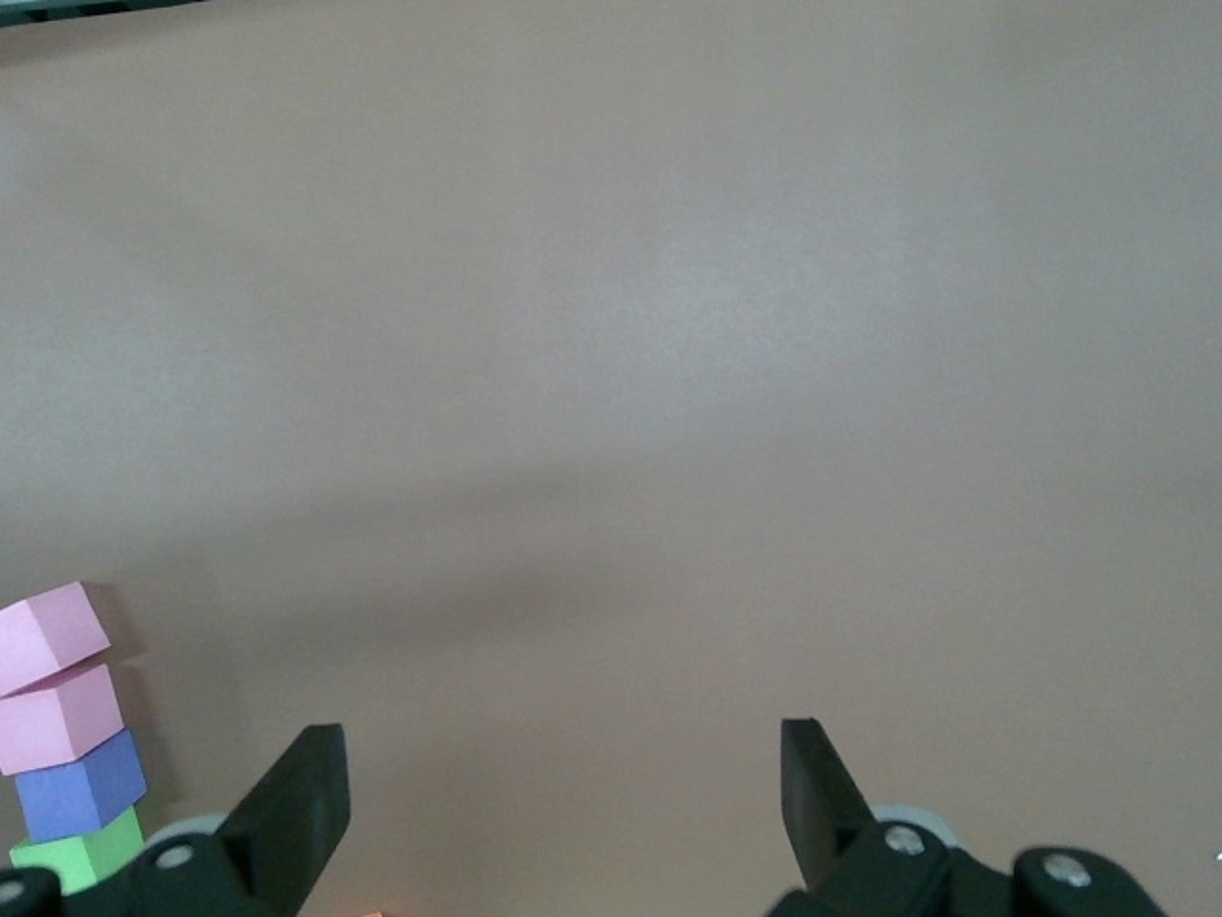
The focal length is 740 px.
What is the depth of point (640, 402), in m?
0.613
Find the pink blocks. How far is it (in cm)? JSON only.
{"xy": [52, 635], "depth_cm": 58.2}
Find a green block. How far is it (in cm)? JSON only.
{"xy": [77, 845], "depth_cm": 59.5}
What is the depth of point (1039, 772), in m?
0.644
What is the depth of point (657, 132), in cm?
58.8
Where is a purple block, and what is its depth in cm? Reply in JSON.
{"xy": [77, 780], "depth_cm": 59.1}
